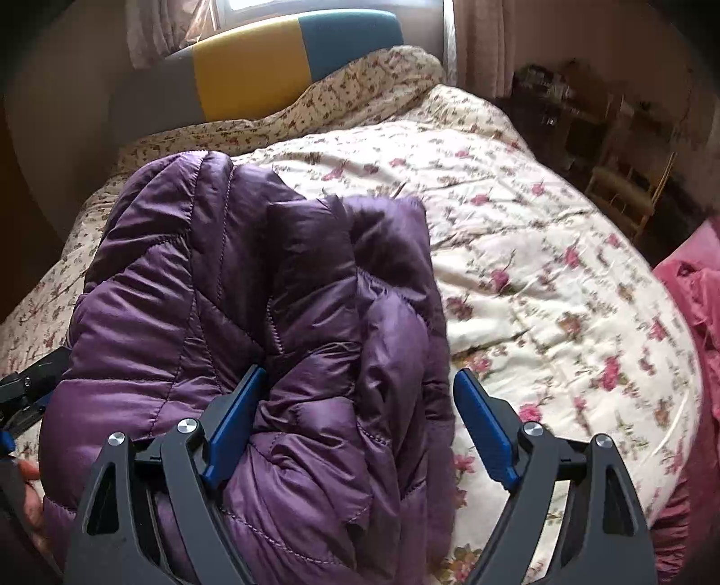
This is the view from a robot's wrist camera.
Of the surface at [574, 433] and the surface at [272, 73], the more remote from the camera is the surface at [272, 73].
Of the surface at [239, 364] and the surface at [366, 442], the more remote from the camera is the surface at [239, 364].
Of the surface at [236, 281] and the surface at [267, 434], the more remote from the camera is the surface at [236, 281].
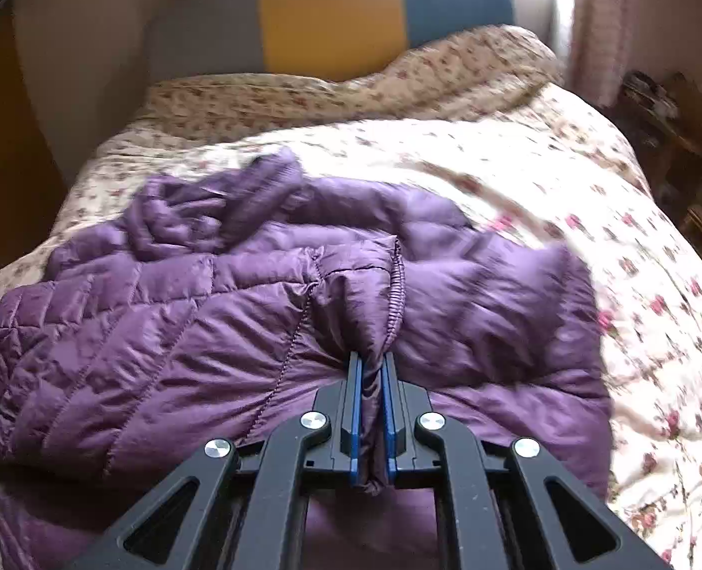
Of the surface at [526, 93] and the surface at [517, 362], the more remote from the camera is the surface at [526, 93].
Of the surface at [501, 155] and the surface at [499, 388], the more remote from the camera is the surface at [501, 155].
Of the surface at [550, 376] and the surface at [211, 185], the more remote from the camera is the surface at [211, 185].
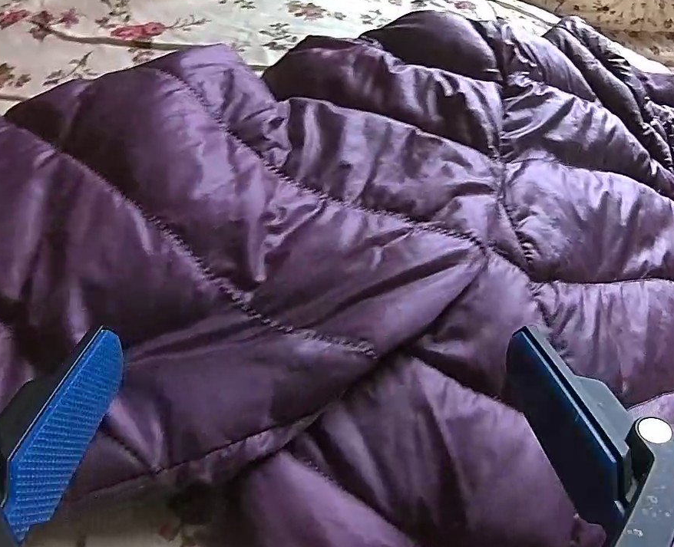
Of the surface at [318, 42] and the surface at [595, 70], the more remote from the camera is the surface at [595, 70].
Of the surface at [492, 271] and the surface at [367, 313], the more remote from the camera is the surface at [492, 271].
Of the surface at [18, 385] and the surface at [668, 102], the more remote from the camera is the surface at [668, 102].
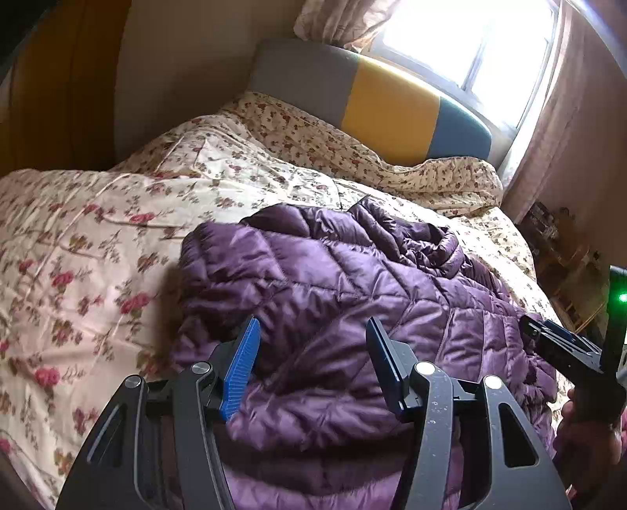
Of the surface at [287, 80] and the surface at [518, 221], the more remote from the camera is the surface at [518, 221].
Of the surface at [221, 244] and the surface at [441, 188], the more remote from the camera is the surface at [441, 188].
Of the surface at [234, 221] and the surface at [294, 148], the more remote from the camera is the surface at [294, 148].
